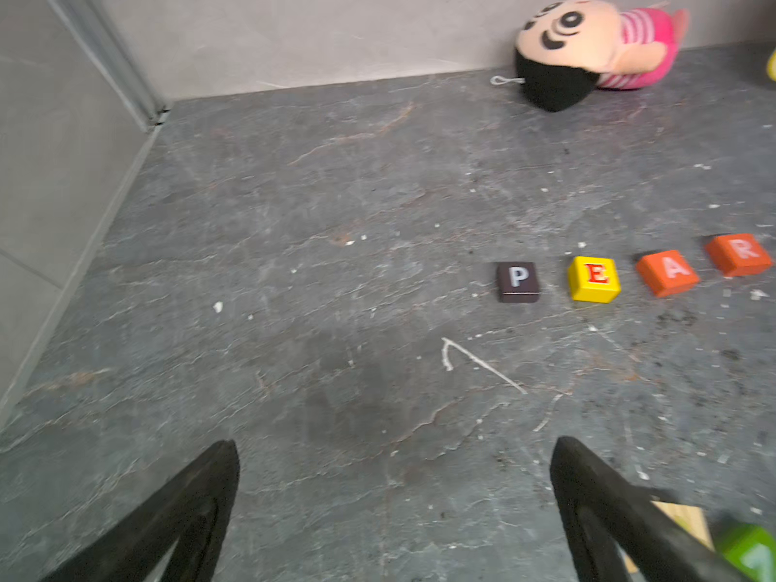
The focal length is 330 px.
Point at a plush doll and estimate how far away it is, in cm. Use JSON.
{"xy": [585, 47], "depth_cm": 32.9}
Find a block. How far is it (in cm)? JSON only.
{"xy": [736, 253], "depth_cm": 26.5}
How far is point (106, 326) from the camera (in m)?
0.295
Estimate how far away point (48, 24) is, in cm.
35.6
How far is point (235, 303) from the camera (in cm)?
29.5
